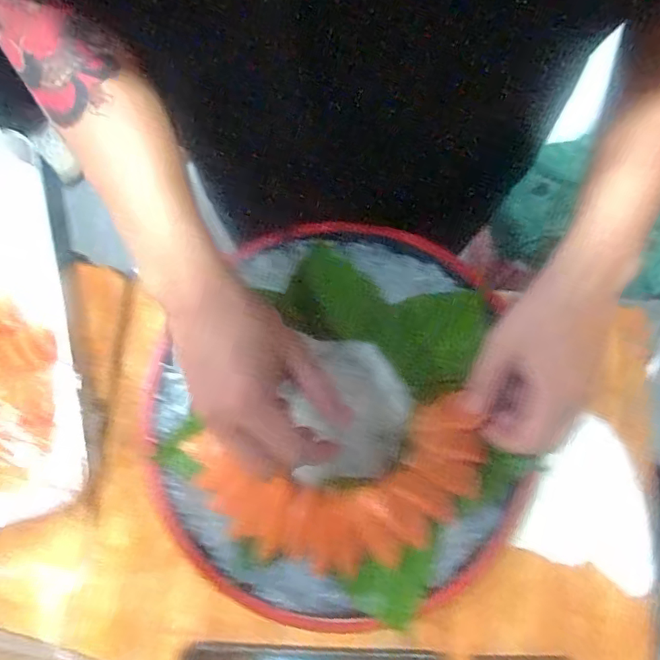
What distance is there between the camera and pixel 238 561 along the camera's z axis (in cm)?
40.7

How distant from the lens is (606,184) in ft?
1.160

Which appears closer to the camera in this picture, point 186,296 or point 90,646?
point 186,296

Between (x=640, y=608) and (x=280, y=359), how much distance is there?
403 millimetres

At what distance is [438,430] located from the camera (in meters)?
0.408

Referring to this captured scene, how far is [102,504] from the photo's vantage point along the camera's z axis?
47.4cm

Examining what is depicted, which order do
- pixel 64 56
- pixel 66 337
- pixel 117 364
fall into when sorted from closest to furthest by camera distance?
pixel 64 56 → pixel 66 337 → pixel 117 364

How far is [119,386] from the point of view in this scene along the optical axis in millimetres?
498

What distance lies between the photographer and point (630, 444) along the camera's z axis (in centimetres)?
46.7

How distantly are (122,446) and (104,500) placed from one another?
47mm

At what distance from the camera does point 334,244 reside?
46.8 centimetres

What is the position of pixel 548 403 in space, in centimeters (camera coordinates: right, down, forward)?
(15.3, 5.1, 36.8)

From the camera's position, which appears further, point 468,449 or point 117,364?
point 117,364

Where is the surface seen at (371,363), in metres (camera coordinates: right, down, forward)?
(0.034, 0.027, 0.431)

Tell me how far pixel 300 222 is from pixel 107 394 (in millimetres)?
237

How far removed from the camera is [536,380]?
1.219 ft

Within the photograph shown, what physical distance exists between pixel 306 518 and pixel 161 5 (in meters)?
0.397

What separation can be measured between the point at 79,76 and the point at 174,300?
140 mm

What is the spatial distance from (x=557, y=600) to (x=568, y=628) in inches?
0.86

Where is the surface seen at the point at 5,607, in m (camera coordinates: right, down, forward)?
(-0.273, 0.233, 0.460)

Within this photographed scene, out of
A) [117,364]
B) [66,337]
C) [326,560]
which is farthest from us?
[117,364]

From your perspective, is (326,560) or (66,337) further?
(66,337)

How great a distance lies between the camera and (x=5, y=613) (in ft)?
1.511
